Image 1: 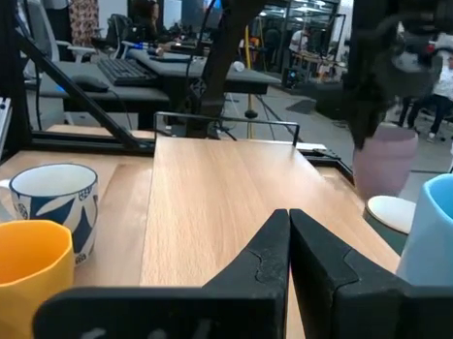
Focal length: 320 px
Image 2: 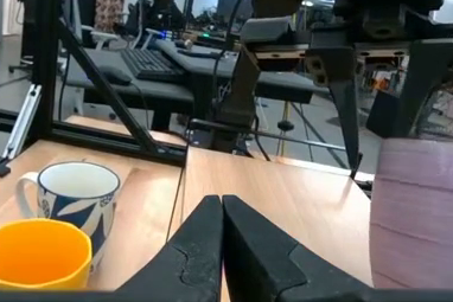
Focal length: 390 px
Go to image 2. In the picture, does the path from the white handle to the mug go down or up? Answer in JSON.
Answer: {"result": "down"}
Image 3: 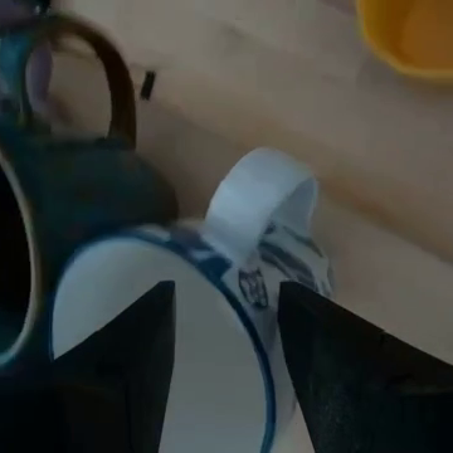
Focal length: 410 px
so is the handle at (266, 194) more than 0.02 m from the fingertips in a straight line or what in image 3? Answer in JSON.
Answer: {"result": true}
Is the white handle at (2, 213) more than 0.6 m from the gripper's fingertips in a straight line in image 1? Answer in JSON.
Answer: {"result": false}
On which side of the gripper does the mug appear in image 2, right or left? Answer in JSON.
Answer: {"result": "left"}
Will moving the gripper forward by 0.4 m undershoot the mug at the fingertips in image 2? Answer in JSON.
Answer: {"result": false}
